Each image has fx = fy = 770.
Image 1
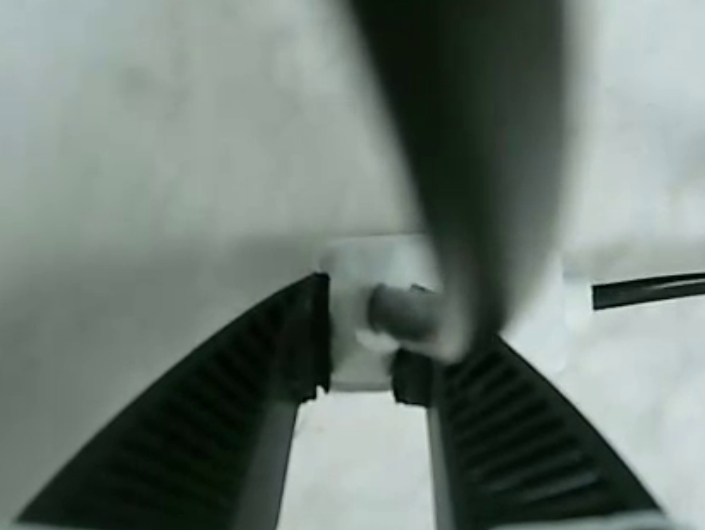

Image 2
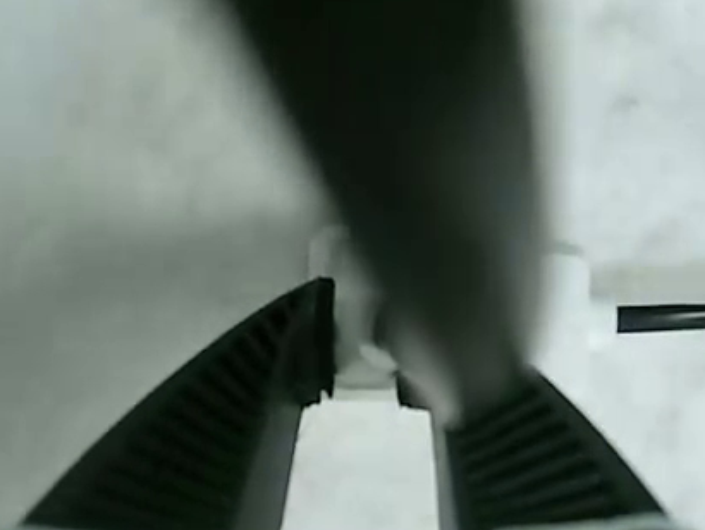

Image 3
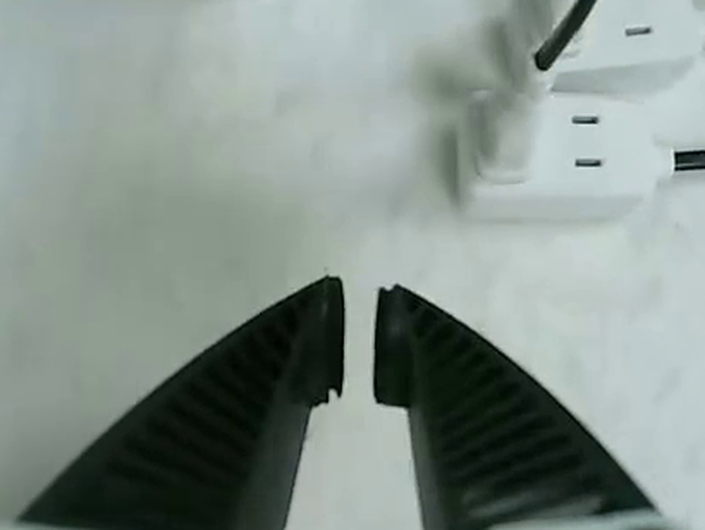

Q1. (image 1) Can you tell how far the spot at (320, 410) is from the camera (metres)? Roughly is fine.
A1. That's 0.16 metres.

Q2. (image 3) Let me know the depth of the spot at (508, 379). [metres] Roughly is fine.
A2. Somewhere near 0.11 metres.

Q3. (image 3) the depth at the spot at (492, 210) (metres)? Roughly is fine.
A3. Looks like 0.21 metres.

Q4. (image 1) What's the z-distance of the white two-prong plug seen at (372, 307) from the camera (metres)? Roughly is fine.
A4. The camera is 0.13 metres from the white two-prong plug seen at (372, 307).

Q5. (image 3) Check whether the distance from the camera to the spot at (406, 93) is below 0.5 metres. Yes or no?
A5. Yes.

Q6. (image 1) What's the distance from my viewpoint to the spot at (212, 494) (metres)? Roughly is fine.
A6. I'd say 0.09 metres.

